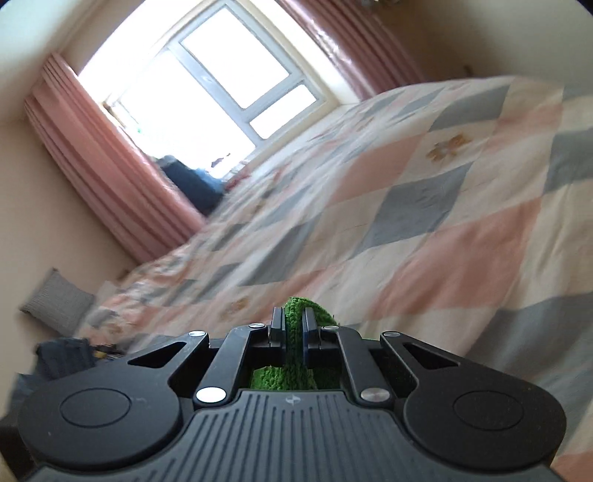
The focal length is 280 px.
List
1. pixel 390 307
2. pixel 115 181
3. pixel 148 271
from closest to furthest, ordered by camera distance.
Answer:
pixel 390 307 < pixel 148 271 < pixel 115 181

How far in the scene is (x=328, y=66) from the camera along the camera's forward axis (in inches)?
71.08

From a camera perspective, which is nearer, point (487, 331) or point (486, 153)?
point (487, 331)

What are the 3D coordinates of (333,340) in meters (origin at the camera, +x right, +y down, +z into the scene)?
(0.015, 0.033, 0.099)

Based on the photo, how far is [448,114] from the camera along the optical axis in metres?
0.423

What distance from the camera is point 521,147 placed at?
0.252 metres

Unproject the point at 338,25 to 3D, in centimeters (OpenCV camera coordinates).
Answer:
(28.5, -147.0, 132.9)

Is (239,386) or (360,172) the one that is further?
(360,172)

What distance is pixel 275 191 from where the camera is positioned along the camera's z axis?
39.71 inches

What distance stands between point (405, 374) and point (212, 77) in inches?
115.02

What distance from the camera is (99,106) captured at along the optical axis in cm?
150.8

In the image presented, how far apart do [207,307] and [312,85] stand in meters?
2.446

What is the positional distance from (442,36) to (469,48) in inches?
8.15

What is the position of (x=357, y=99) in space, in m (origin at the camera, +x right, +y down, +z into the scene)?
(0.477, -1.158, 1.835)

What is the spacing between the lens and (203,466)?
0.034m

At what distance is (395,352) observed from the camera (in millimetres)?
77

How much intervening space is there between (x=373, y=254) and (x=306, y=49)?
226.2 centimetres

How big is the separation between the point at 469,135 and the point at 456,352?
0.364 m

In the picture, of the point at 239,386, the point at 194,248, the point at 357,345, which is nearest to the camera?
the point at 239,386

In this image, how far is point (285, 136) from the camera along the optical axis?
2.507 metres

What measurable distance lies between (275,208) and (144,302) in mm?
707

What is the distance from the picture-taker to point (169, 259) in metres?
1.389

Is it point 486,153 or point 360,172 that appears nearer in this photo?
point 486,153
